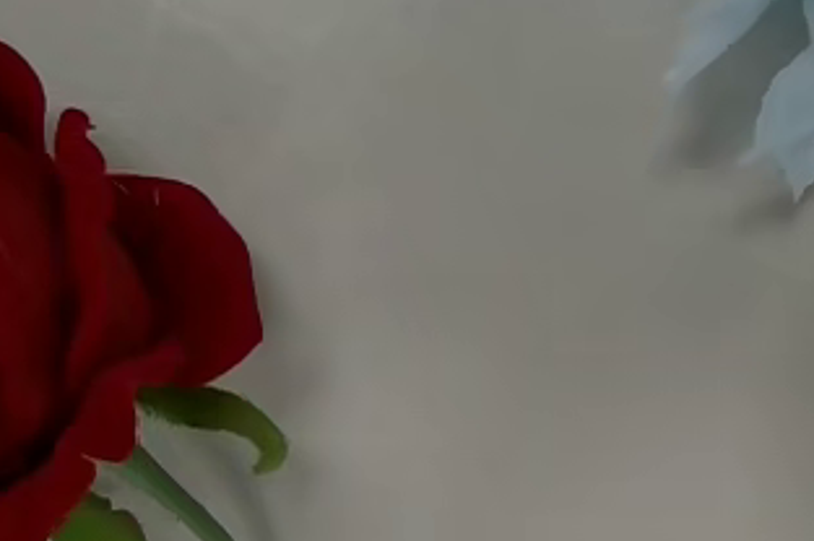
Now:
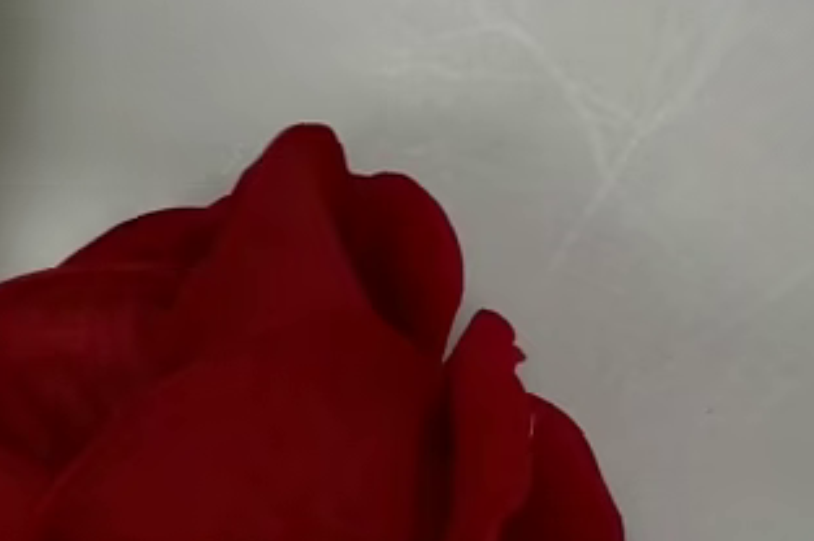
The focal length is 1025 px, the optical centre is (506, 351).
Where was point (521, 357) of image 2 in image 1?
[133, 148]
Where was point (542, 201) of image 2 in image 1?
[111, 29]
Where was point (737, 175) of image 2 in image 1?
out of view
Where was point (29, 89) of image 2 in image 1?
out of view
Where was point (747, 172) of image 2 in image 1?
out of view
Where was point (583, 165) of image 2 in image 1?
out of view
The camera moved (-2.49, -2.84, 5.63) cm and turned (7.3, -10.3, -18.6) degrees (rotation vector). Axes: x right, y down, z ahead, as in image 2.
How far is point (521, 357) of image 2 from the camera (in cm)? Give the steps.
Same point in image 1: (133, 148)
Lens distortion: small
Without the rotation = (133, 148) rotated by (-7.3, 10.3, 18.6) degrees = (391, 212)
Disparity in y = 212 − 357 = -145 px
Pixels from centre = 212 − 351 = -139 px
Depth = (focal length × move down − pixels from centre × move ahead) / disparity = (1025 × (-2.84) − (-139) × 5.63) / (-145) = (-2911 − (-782.57)) / (-145) = -2128.43 / (-145) = 14.7 cm
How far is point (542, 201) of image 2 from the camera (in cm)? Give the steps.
Same point in image 1: (111, 29)
Lens distortion: small
Without the rotation = (111, 29) rotated by (-7.3, 10.3, 18.6) degrees = (410, 105)
Disparity in x = 410 − 542 = -132 px
Pixels from centre = 410 − 506 = -96 px
Depth = (focal length × move right − pixels from centre × move ahead) / disparity = (1025 × (-2.49) − (-96) × 5.63) / (-132) = (-2552.25 − (-540.48)) / (-132) = -2011.77 / (-132) = 15.2 cm
